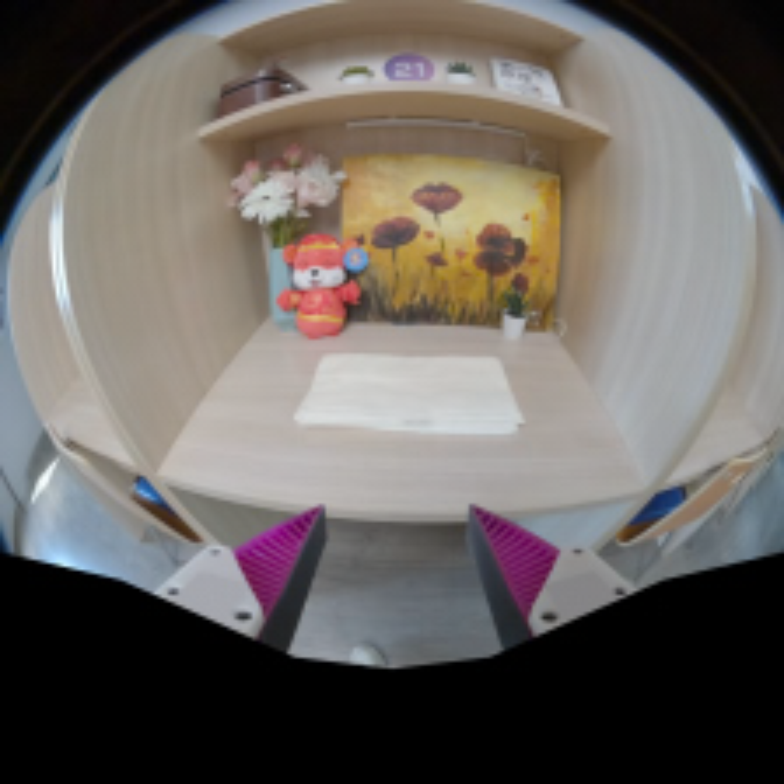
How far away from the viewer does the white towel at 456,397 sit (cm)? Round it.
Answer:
Roughly 48 cm from the viewpoint.
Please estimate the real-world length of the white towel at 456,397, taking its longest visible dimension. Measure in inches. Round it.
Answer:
Looks like 13 in.
